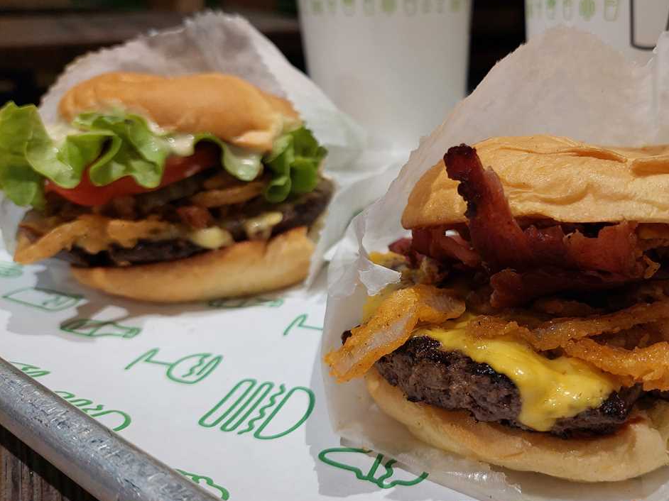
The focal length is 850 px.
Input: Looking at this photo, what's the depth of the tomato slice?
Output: 13.3 inches
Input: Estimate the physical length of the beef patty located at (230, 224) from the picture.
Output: 4.4 inches
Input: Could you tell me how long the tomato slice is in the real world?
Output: 2.7 inches
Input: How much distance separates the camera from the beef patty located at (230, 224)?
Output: 13.7 inches
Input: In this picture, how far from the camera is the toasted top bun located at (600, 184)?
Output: 9.0 inches
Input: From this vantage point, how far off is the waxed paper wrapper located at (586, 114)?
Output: 11.6 inches
